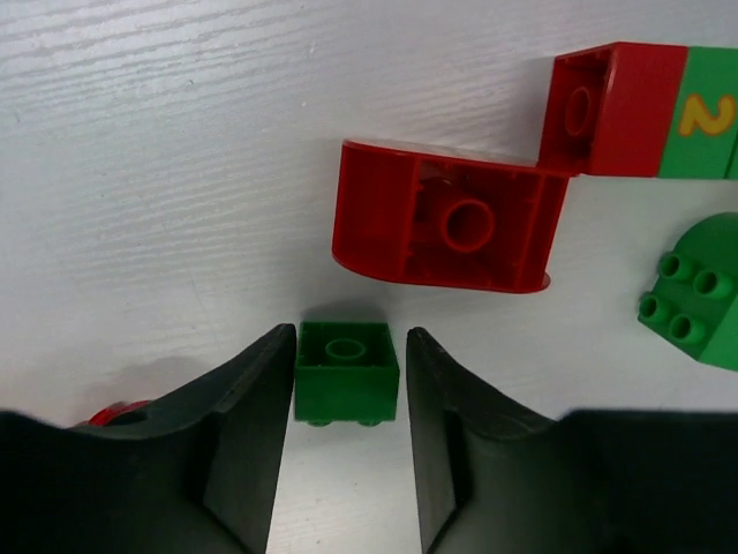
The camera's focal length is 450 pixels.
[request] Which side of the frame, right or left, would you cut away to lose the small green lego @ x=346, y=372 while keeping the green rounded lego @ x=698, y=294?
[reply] left
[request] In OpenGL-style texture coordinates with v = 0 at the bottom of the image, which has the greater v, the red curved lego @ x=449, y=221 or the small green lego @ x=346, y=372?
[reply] the red curved lego
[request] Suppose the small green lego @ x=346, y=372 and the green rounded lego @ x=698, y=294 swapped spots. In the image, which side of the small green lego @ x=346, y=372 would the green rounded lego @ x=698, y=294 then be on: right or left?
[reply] left
